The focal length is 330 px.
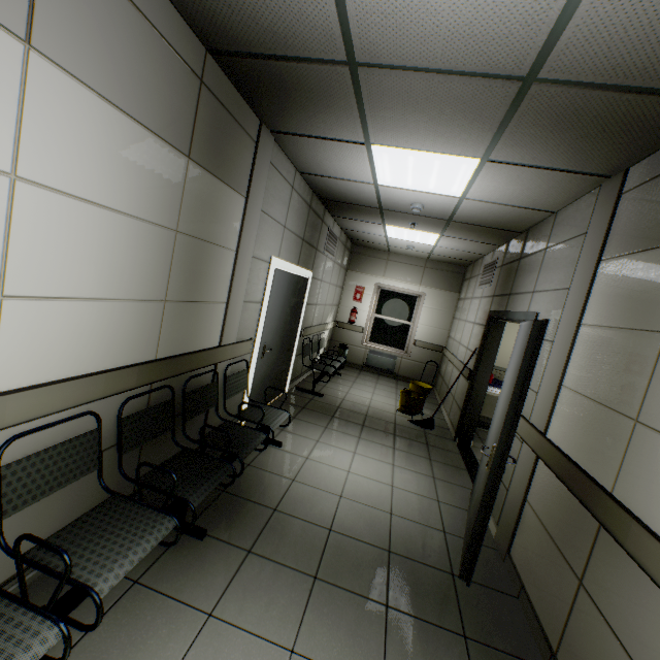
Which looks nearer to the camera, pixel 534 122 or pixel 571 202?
pixel 534 122

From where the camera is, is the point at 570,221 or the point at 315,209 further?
the point at 315,209

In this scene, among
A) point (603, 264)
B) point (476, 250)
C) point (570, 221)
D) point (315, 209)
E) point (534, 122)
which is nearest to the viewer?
point (534, 122)

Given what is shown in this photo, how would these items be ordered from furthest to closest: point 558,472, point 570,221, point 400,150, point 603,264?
point 570,221 > point 400,150 > point 603,264 > point 558,472

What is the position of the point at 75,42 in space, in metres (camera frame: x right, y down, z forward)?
(-1.11, -1.25, 1.44)

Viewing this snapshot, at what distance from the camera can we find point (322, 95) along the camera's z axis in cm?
238

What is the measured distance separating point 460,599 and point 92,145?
3598 millimetres

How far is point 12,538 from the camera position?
170cm

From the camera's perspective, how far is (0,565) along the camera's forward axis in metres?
1.67

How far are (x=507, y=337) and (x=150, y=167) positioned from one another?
8571 millimetres

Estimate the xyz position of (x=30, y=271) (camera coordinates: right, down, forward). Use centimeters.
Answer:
(-135, -26, 148)

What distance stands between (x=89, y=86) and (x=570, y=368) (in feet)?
11.4

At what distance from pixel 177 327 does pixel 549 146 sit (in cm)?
307

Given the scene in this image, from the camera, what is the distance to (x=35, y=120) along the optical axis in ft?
4.48

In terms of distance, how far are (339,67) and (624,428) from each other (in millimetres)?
2724

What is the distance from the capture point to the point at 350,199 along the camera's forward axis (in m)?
4.79

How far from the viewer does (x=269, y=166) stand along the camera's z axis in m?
3.40

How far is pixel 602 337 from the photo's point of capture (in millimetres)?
2275

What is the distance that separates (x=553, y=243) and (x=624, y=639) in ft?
10.5

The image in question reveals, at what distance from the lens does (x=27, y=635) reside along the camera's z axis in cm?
121

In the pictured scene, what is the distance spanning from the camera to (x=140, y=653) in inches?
64.1

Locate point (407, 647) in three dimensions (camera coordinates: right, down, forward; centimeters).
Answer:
(46, 187, 195)
